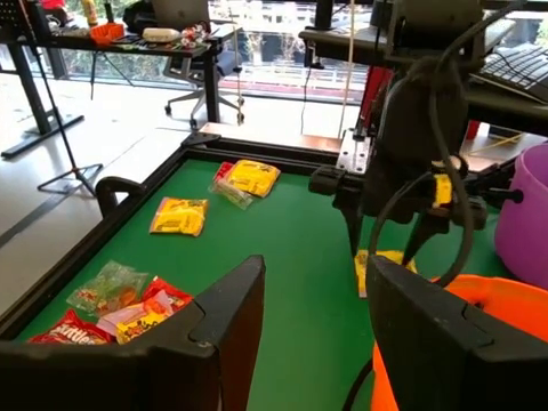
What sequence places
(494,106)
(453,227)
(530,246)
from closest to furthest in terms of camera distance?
1. (530,246)
2. (453,227)
3. (494,106)

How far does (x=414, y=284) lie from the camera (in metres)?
0.083

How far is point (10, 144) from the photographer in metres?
2.603

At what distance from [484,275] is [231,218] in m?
0.342

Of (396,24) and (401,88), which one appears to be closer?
(401,88)

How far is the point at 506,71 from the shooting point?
2.825 feet

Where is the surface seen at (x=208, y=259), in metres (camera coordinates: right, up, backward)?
(-0.084, -0.069, -0.472)

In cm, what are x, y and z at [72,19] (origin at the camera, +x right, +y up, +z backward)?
(-124.3, 114.3, -225.2)

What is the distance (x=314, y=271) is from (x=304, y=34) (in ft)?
2.629

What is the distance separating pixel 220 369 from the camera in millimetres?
60

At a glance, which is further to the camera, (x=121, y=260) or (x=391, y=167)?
(x=121, y=260)

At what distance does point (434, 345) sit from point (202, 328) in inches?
1.65

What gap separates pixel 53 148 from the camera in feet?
8.439

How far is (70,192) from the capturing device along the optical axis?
2.144m

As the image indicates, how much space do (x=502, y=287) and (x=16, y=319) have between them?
1.484ft

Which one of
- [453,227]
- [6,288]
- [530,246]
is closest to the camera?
[530,246]

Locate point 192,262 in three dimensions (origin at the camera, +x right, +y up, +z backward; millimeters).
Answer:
(-104, -72, -467)

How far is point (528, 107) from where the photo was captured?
787mm

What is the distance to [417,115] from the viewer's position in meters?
0.282

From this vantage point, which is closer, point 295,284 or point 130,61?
point 295,284

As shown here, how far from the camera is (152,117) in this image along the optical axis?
3.069m

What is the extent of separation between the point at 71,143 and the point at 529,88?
2.744 metres

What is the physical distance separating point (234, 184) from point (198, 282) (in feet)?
0.686
